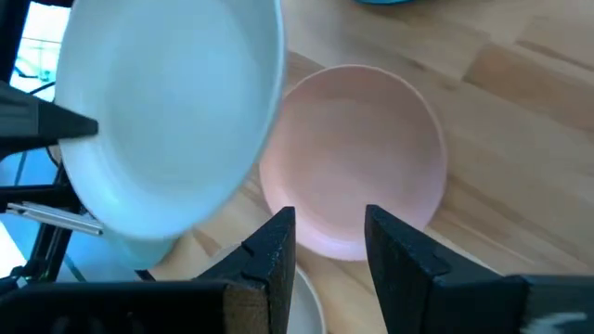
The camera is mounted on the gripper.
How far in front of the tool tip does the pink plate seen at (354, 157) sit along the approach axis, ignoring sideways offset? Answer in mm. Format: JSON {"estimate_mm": 214}
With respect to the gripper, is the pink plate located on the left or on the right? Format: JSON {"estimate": "right"}
